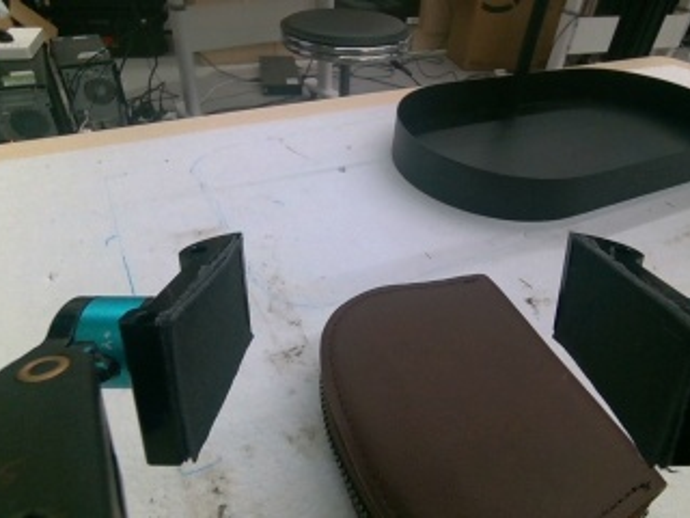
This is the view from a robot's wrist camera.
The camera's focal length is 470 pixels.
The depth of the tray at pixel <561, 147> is 366 mm.
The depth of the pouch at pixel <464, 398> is 150 mm.
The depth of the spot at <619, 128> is 402 mm.
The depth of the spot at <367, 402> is 148 mm.
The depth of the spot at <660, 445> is 75 mm.
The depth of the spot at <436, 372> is 158 mm.
